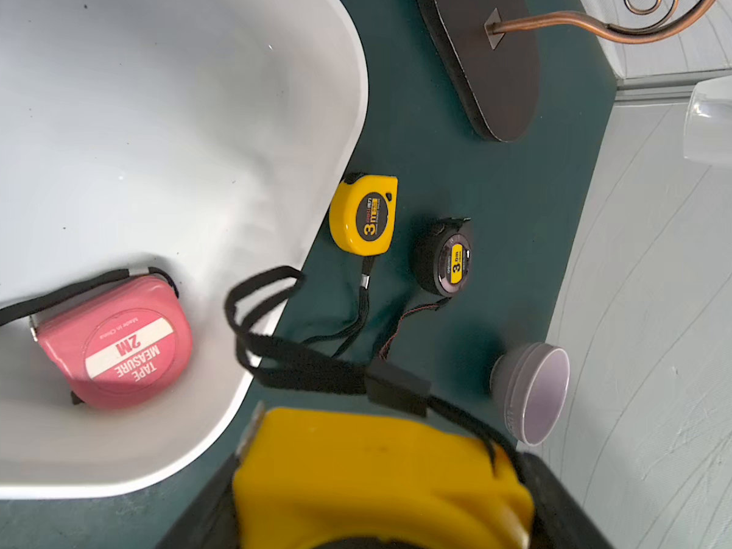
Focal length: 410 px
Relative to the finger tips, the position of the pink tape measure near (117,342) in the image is higher.
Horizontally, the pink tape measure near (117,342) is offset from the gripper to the left.
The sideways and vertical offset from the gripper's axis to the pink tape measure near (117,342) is 5.3 inches left and 1.7 inches down.
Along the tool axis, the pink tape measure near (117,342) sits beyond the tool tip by 3.9 inches.
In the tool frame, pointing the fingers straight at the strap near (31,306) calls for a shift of 6.5 inches left and 0.9 inches down.
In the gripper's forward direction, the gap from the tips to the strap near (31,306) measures 3.8 inches.
